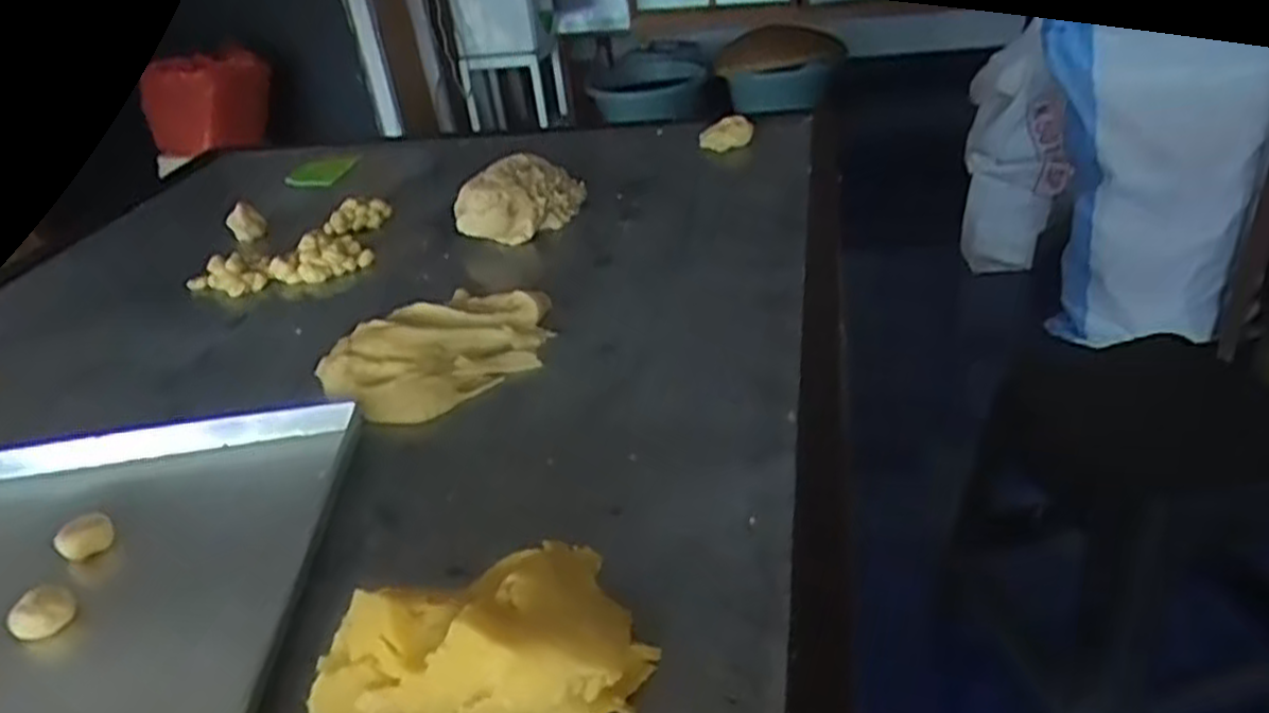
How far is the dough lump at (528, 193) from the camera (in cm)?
118.6
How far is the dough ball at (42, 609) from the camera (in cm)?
61.0
